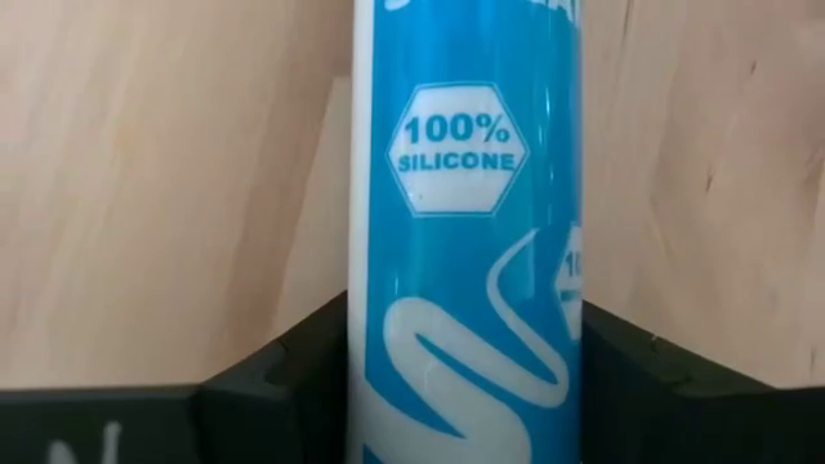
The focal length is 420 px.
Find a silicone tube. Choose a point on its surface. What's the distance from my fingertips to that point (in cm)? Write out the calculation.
Where the fingertips would meet: at (454, 309), depth ≈ 11.0 cm
Silicone tube: at (465, 201), depth ≈ 6.5 cm
Forward = object depth − fingertip depth = 6.5 − 11.0 = -4.5 cm
Right of the fingertips ≈ -0.2 cm
Down from the fingertips ≈ -2.4 cm
Distance = √(forward² + right² + down²) = √((-4.5)² + (-0.2)² + (-2.4)²) = 5.1 cm
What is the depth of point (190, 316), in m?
0.097
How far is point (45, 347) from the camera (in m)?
0.097
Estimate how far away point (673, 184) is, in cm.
9.7
